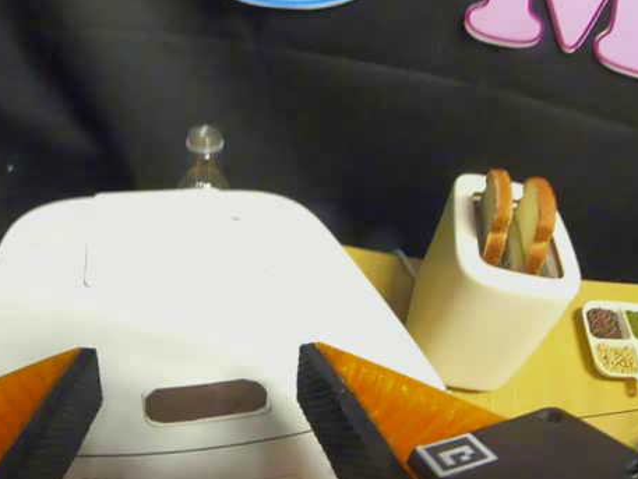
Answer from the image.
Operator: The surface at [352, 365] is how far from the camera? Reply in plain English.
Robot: The z-distance from the camera to the surface at [352, 365] is 14.9 centimeters.
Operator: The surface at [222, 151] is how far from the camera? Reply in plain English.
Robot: The z-distance from the camera to the surface at [222, 151] is 60.6 centimeters.
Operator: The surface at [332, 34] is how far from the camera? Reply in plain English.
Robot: The z-distance from the camera to the surface at [332, 34] is 50.6 centimeters.
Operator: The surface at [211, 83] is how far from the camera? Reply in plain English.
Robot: The z-distance from the camera to the surface at [211, 83] is 54.7 centimeters.
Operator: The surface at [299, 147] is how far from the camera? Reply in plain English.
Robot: The z-distance from the camera to the surface at [299, 147] is 59.8 centimeters.
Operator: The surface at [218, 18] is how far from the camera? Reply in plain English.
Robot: The z-distance from the camera to the surface at [218, 18] is 49.5 centimeters.
